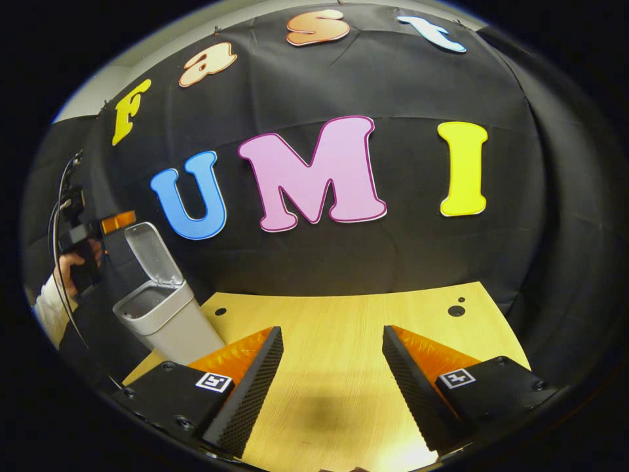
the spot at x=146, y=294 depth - 19.3 in.
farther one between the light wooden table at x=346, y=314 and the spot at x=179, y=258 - The spot at x=179, y=258.
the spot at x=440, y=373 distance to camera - 2.6 in.
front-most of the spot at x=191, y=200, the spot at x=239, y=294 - The spot at x=191, y=200.
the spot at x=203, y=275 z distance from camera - 31.4 in.
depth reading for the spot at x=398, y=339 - 4.4 in.
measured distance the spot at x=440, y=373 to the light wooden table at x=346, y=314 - 22.5 in.
